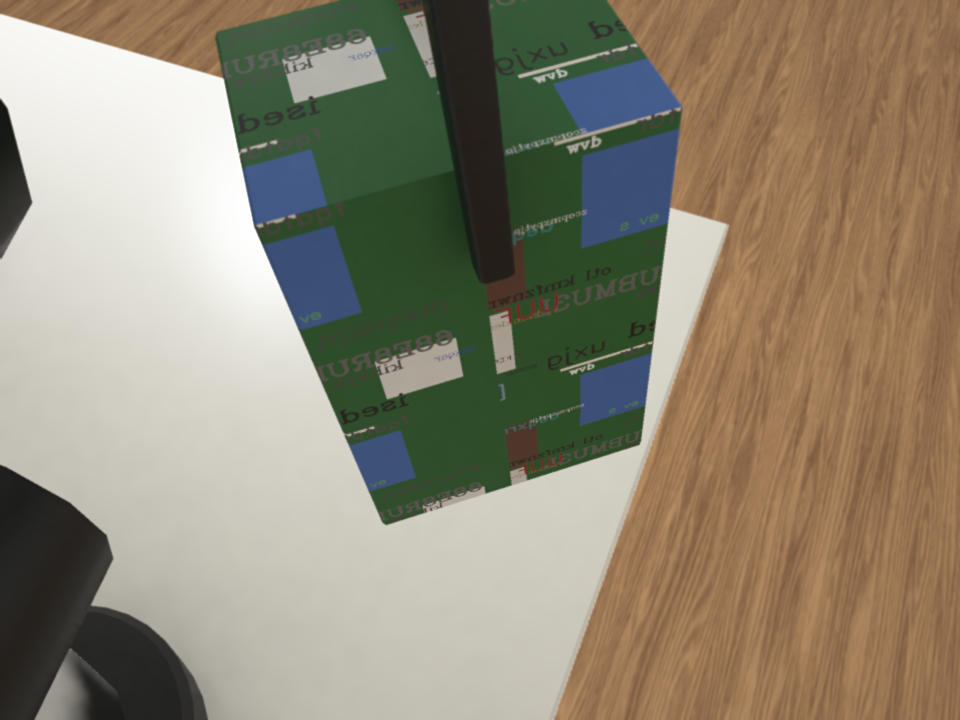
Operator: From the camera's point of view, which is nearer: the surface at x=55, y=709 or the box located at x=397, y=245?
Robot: box located at x=397, y=245
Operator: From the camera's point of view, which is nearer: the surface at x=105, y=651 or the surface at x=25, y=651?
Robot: surface at x=25, y=651
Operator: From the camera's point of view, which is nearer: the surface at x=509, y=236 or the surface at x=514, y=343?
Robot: surface at x=509, y=236
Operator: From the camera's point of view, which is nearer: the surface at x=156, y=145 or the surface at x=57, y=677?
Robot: surface at x=57, y=677
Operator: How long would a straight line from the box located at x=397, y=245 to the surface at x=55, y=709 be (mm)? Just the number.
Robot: 236
